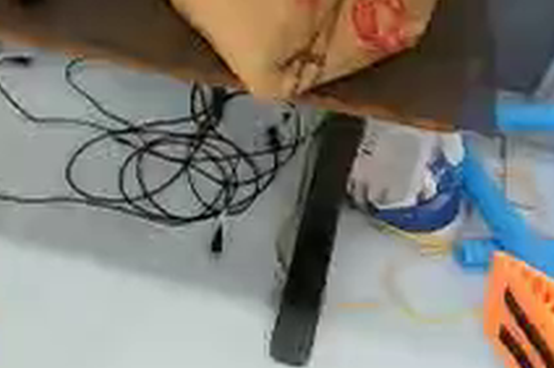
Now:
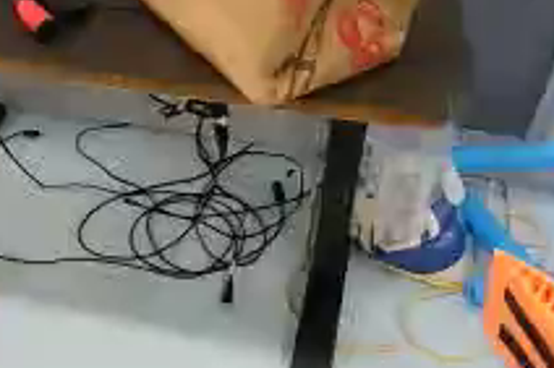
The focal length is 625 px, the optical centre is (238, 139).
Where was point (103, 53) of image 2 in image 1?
[92, 21]
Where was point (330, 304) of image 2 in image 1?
[319, 261]
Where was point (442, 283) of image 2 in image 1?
[433, 243]
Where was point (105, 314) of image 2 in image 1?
[93, 258]
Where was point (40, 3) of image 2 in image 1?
out of view
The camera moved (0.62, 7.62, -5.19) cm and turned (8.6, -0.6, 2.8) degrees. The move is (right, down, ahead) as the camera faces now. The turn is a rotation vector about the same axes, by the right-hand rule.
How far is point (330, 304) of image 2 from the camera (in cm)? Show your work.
Same point in image 1: (319, 261)
Lens distortion: small
Corrected for the turn = (319, 261) rotated by (-8.6, 0.6, -2.8) degrees = (338, 358)
Disparity in y = 358 - 304 = 54 px
Pixels from centre = 358 - 139 = 219 px
Depth = (focal length · move down - pixels from centre · move ahead) / disparity = (625 · 7.62 - 219 · (-5.19)) / 54 = (4762.5 - (-1136.61)) / 54 = 5899.11 / 54 = 109.2 cm
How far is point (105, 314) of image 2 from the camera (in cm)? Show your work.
Same point in image 1: (93, 258)
Lens distortion: small
Corrected for the turn = (93, 258) rotated by (-8.6, 0.6, -2.8) degrees = (103, 366)
Disparity in y = 366 - 314 = 52 px
Pixels from centre = 366 - 139 = 227 px
Depth = (focal length · move down - pixels from centre · move ahead) / disparity = (625 · 7.62 - 227 · (-5.19)) / 52 = (4762.5 - (-1178.13)) / 52 = 5940.63 / 52 = 114.2 cm
